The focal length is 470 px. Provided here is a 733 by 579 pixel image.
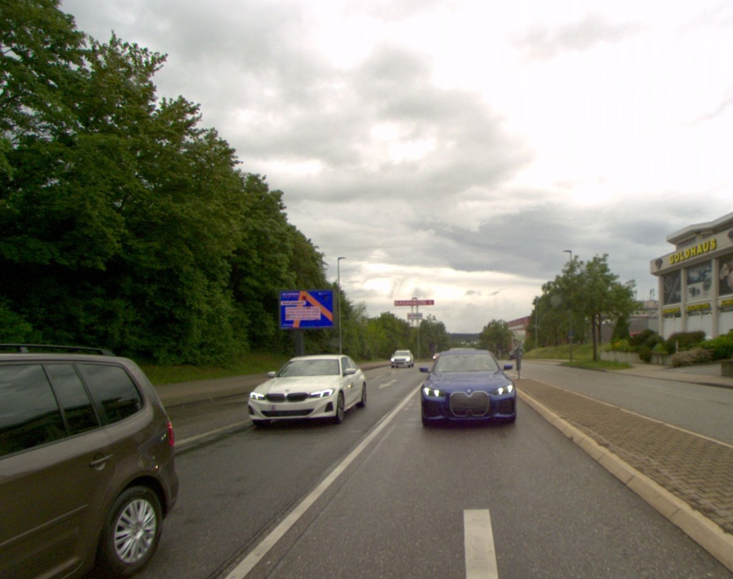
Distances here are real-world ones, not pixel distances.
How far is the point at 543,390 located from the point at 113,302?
2041 centimetres

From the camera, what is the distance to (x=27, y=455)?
3.32 m

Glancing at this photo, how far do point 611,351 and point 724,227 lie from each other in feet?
52.5

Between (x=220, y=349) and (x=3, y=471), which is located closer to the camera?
(x=3, y=471)

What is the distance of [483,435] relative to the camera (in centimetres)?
804

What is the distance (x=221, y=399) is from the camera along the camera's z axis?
1758 centimetres

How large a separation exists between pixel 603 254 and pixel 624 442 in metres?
32.6

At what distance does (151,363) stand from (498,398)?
23.3 metres

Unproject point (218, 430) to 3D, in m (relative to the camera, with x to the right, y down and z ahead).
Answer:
(-3.11, 3.12, 10.71)

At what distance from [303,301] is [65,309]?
1394 centimetres

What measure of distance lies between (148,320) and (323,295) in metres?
11.4

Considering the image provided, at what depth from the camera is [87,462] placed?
322 centimetres

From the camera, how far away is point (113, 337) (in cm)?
2348

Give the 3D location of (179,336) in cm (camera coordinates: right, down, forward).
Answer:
(-1026, 287, 2919)

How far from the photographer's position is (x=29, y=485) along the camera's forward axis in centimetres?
284

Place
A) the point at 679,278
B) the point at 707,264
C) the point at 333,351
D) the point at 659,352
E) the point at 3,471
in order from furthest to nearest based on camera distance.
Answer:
the point at 333,351, the point at 679,278, the point at 707,264, the point at 659,352, the point at 3,471

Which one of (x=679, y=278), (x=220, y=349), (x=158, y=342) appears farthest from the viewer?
(x=679, y=278)

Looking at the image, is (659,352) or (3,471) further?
(659,352)

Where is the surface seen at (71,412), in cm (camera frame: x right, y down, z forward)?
(-185, 82, 336)

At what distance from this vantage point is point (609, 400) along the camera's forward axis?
1174 centimetres

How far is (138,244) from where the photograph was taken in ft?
72.8

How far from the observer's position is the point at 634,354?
40239 mm

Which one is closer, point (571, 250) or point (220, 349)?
point (220, 349)
